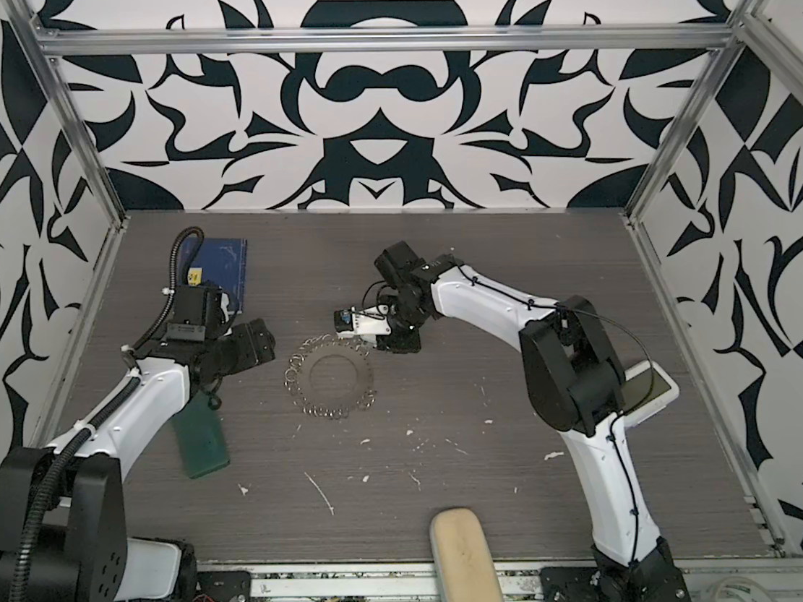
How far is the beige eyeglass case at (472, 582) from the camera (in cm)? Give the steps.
Edges: (441, 588), (502, 577)
Real span ≈ 8.5 cm
Span in the image = √((502 − 441)² + (588 − 577)²) = 62 px
Focal length ≈ 550 px
Distance = focal length × real span / span in the image = 550 × 8.5 / 62 = 75.4 cm
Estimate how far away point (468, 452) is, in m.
0.892
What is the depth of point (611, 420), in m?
0.613
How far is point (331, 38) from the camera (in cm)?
98.9
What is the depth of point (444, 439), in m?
0.905
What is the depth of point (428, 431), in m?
0.911
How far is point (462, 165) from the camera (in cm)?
118.1
